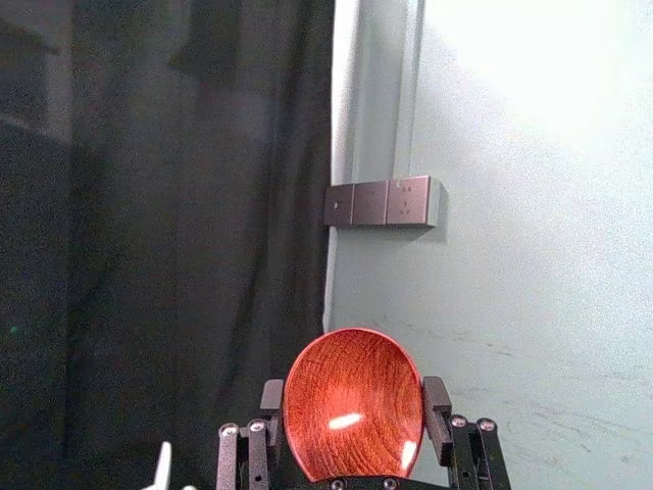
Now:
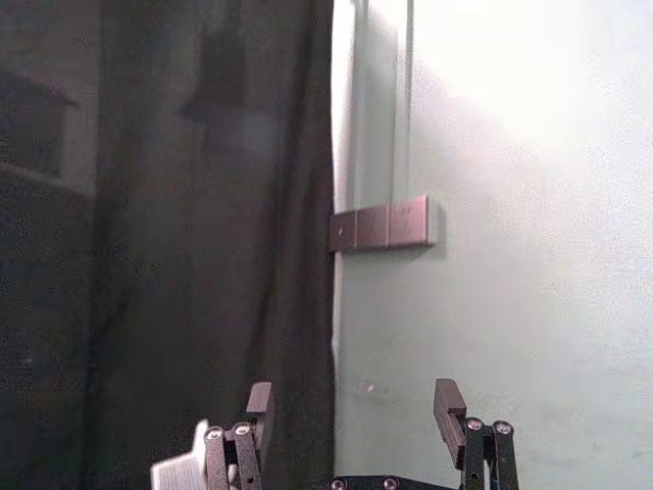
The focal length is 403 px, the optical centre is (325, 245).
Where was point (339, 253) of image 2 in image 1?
[333, 227]
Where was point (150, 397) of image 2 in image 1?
[133, 371]
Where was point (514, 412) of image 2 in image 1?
[502, 407]
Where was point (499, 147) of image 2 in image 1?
[511, 130]
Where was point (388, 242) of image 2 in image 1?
[385, 221]
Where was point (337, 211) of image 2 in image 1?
[333, 183]
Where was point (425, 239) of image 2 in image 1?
[425, 221]
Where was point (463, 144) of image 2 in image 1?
[472, 124]
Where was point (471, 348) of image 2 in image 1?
[464, 339]
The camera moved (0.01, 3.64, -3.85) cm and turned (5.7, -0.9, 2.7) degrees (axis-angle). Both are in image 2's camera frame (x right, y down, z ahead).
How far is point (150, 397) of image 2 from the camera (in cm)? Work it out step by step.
In image 1: (133, 371)
Lens distortion: small
With the camera's turn undone = (133, 371) rotated by (-5.7, 0.9, -2.7) degrees = (141, 425)
Parallax in y = 425 - 397 = 28 px
Pixels from centre = 425 - 245 = 180 px
Depth = (focal length * move down - pixels from centre * move ahead) / parallax = (403 * 3.64 - 180 * (-3.85)) / 28 = (1466.92 - (-693)) / 28 = 2159.92 / 28 = 77.1 cm
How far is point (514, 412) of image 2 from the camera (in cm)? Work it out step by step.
In image 1: (502, 407)
Lens distortion: small
With the camera's turn undone = (502, 407) rotated by (-5.7, 0.9, -2.7) degrees = (527, 448)
Parallax in y = 448 - 412 = 36 px
Pixels from centre = 448 - 245 = 203 px
Depth = (focal length * move down - pixels from centre * move ahead) / parallax = (403 * 3.64 - 203 * (-3.85)) / 36 = (1466.92 - (-781.55)) / 36 = 2248.47 / 36 = 62.5 cm
